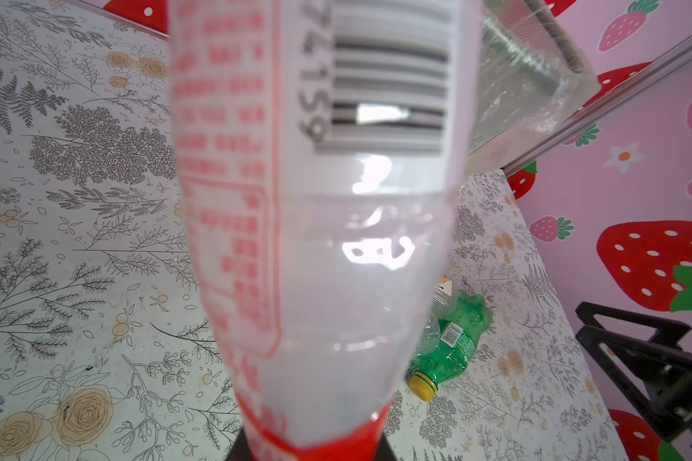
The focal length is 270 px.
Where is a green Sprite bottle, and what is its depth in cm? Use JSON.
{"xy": [464, 324], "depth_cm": 37.3}
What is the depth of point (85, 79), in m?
0.342
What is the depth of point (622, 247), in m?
0.589
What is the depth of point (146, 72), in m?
0.385
